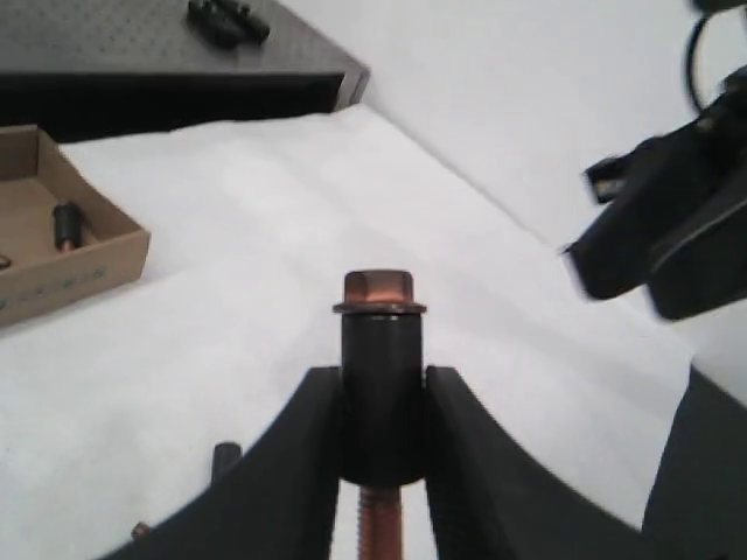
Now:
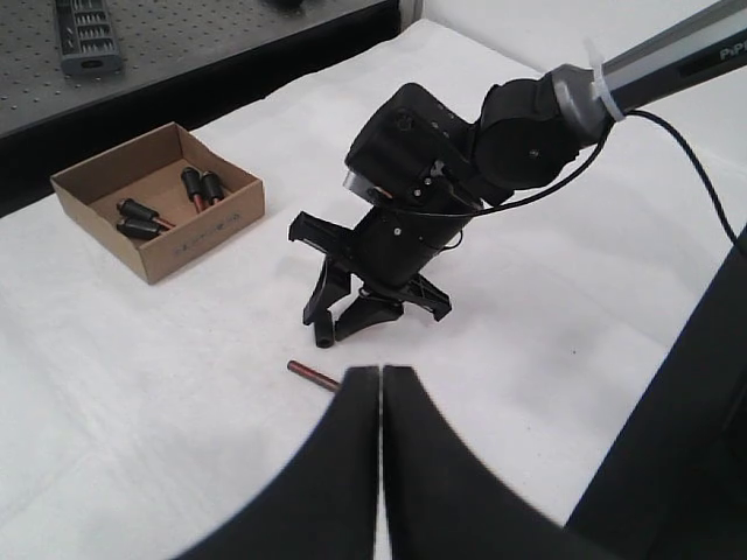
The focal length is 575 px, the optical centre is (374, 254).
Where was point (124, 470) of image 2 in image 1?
out of view
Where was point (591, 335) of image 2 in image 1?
hidden
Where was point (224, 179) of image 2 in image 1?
[92, 218]
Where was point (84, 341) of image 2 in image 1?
out of view
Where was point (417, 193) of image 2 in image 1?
moved
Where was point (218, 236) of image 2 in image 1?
[63, 296]
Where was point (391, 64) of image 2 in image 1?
[324, 139]
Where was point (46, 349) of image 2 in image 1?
out of view
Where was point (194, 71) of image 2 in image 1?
[84, 75]
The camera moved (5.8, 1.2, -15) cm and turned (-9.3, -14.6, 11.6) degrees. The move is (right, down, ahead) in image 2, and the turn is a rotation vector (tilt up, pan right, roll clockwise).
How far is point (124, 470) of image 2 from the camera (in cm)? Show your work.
Match in image 1: out of view, so can't triangulate
Depth ≈ 44.8 cm
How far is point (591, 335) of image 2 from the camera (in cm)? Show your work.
Match in image 1: hidden, so can't triangulate
Depth ≈ 57.2 cm
